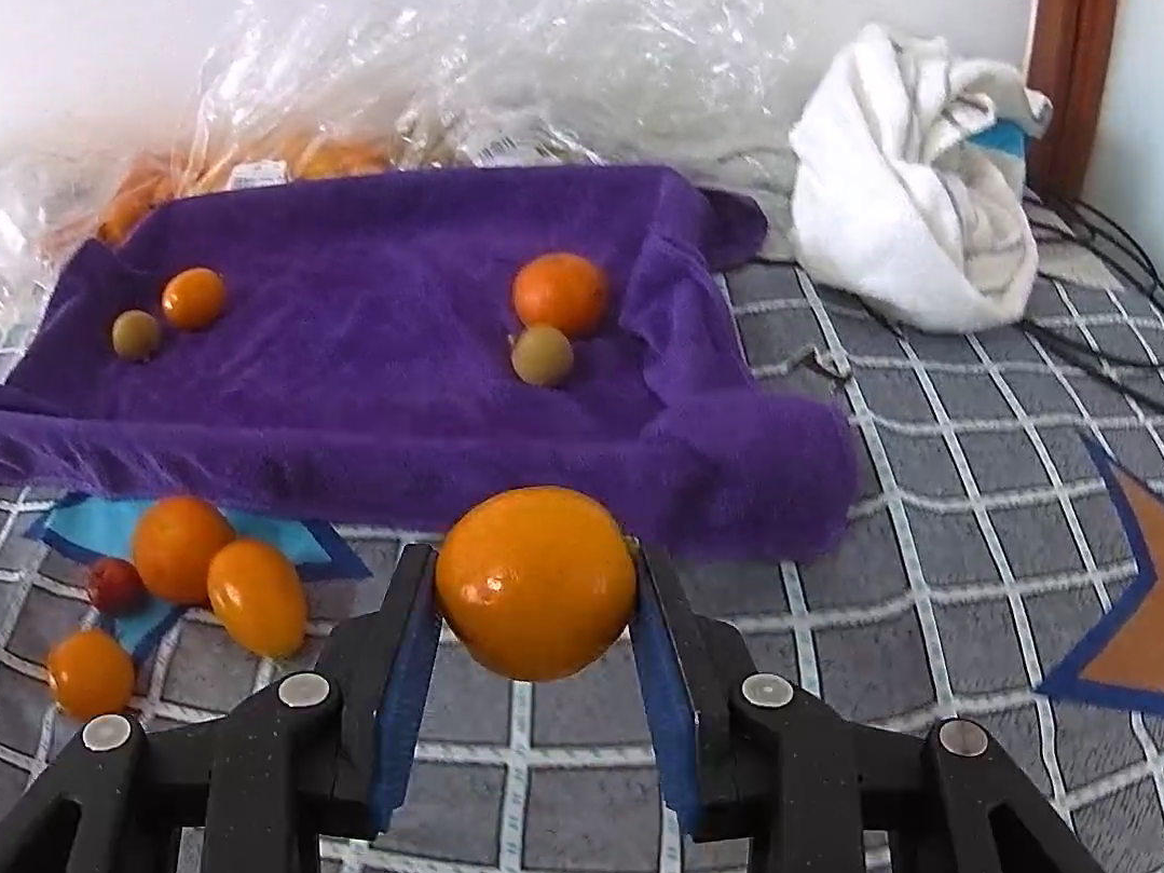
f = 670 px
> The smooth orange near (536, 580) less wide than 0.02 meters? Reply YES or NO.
NO
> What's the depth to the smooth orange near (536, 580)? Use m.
0.100 meters
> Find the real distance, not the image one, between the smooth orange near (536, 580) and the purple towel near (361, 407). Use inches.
7.4 inches
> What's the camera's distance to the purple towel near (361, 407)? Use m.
0.271 meters
